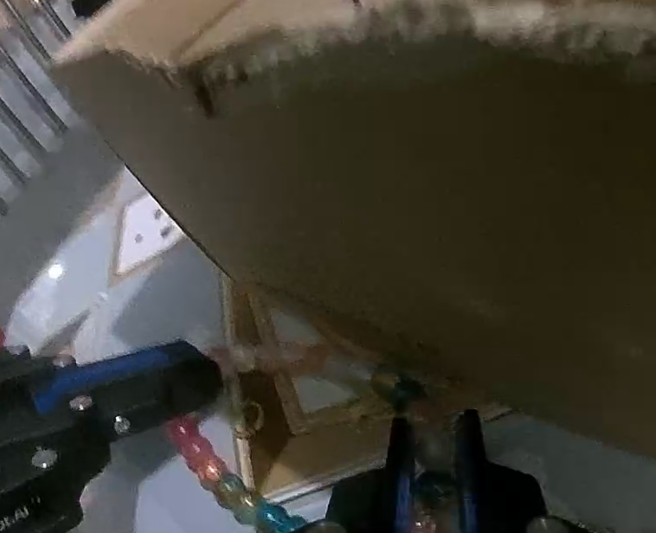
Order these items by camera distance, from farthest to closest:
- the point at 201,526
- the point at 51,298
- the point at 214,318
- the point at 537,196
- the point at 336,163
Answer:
the point at 51,298
the point at 214,318
the point at 201,526
the point at 336,163
the point at 537,196

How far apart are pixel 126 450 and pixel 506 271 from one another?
0.574 feet

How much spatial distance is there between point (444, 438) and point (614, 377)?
63mm

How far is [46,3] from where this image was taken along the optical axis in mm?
1956

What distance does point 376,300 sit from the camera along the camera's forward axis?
0.391ft

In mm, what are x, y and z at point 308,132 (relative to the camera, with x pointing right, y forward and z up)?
(-3, 73, 19)

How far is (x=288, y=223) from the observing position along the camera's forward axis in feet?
0.357

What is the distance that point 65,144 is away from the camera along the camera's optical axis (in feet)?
6.895

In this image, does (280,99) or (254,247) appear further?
(254,247)

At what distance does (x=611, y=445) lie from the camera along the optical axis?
0.363ft

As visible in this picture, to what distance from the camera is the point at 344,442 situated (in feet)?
0.491

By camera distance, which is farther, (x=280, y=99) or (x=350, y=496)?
(x=350, y=496)

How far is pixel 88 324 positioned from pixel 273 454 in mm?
145

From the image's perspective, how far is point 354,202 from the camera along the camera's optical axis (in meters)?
0.083

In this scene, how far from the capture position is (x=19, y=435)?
0.112m

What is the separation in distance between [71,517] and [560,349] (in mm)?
111

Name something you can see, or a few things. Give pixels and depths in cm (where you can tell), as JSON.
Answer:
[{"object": "torn cardboard box", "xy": [609, 268], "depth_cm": 5.7}, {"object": "bead necklace", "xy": [215, 467]}]

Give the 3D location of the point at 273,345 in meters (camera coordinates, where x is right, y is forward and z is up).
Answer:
(-0.019, 0.186, -0.028)
